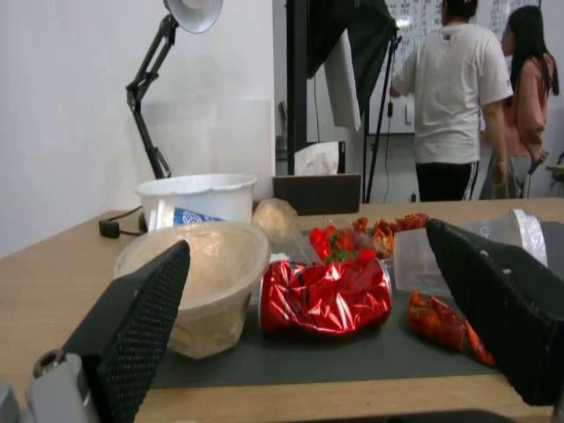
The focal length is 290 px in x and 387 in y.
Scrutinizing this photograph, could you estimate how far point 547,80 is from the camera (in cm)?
175.0

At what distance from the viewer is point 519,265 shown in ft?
0.266

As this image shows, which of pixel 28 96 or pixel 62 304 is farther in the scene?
pixel 28 96

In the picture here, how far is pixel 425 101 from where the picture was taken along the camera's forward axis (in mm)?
1728

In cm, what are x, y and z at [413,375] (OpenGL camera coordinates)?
(11.0, -10.2, -24.5)

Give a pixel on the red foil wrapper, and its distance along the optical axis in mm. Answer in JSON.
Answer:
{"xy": [324, 296], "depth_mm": 296}

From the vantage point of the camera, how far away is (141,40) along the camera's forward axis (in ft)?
2.561

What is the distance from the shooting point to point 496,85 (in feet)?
4.924

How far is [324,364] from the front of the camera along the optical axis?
25.9 cm

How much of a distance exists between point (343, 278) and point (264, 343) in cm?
9.9

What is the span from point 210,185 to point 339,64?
0.908 meters

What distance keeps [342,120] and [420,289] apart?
1.201 meters

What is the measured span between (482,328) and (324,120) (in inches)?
111.71

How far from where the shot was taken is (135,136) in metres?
0.821

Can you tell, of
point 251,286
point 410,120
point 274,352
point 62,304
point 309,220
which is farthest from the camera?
point 410,120

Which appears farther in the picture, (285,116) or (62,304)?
(285,116)

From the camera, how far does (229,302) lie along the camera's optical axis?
0.214m

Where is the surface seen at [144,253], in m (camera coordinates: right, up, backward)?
(-0.154, -0.031, -0.315)
